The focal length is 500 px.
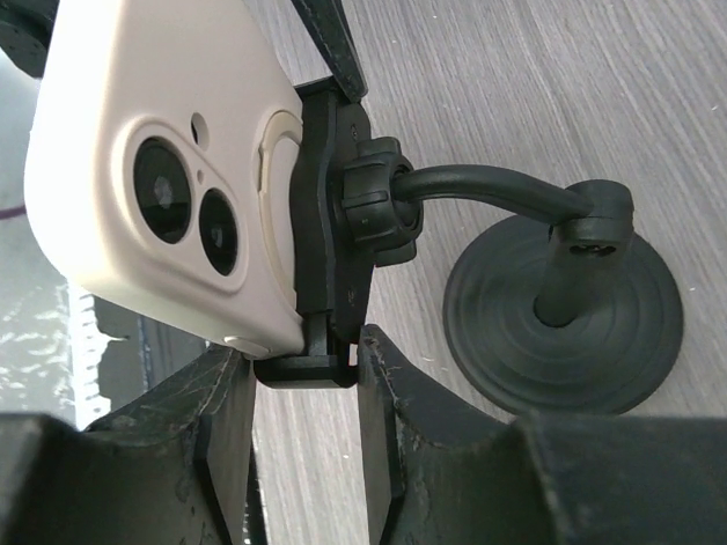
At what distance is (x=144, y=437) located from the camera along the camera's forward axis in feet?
0.204

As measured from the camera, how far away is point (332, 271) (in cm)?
12.2

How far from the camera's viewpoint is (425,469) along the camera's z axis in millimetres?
61

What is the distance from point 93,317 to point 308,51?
0.840 ft

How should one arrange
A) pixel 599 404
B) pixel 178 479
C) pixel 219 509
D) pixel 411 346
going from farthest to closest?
pixel 411 346 > pixel 599 404 > pixel 219 509 > pixel 178 479

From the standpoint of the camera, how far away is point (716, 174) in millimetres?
269

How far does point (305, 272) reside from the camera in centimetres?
12.2

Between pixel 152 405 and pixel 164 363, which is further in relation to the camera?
pixel 164 363

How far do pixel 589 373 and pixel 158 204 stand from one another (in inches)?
9.21

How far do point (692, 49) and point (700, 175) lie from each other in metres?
0.073

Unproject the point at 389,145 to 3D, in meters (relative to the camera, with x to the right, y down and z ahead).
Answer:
(0.007, -0.035, 0.139)

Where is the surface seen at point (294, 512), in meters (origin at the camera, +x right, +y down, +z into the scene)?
(-0.041, 0.140, 0.288)

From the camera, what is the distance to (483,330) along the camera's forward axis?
0.886 feet

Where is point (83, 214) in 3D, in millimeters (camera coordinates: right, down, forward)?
(-37, -8, 63)

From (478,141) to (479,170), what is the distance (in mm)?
191

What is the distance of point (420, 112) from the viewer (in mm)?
325

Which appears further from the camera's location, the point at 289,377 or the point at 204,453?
the point at 289,377

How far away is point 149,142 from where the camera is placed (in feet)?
0.245

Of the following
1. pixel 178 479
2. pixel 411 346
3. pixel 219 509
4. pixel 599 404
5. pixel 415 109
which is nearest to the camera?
pixel 178 479

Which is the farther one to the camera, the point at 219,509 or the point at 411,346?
the point at 411,346

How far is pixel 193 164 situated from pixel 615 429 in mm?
74

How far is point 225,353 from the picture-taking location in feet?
0.361

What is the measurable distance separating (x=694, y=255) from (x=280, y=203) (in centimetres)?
23.3
